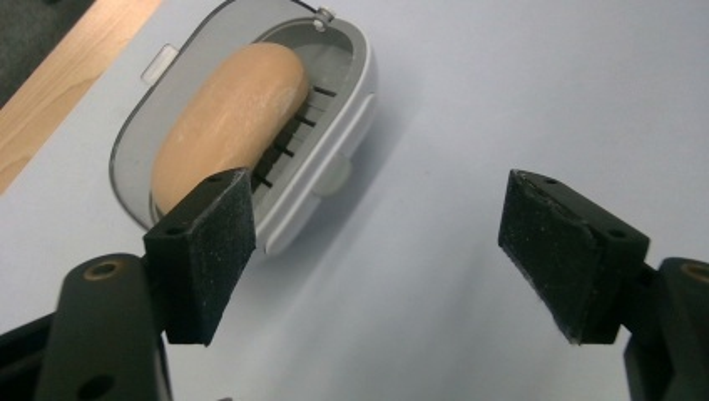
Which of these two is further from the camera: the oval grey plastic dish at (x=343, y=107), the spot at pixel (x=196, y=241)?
oval grey plastic dish at (x=343, y=107)
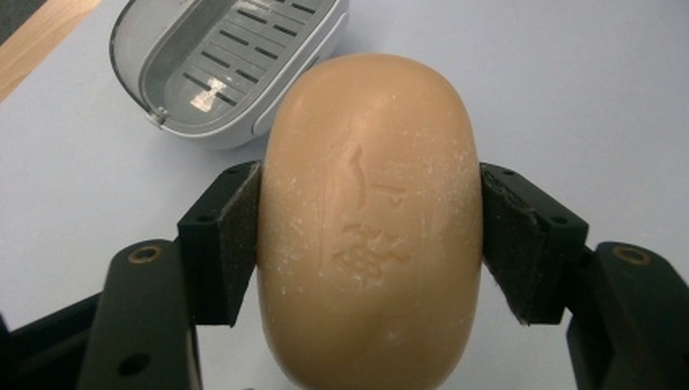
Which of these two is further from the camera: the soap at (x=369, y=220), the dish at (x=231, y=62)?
dish
